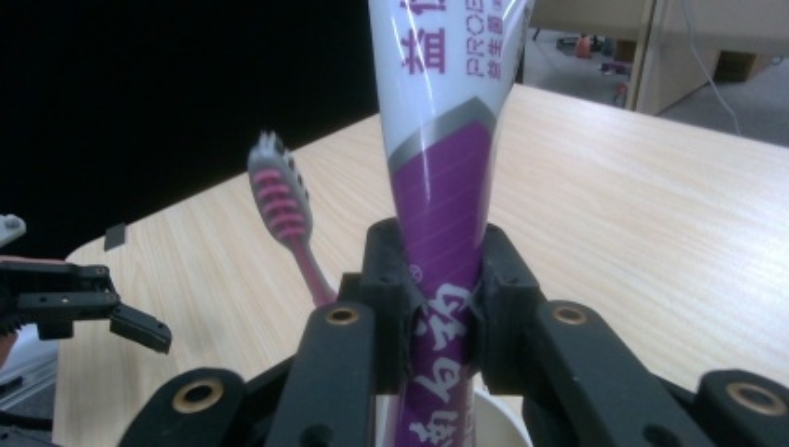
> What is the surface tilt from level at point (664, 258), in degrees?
0 degrees
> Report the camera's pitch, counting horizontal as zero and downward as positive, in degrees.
38 degrees
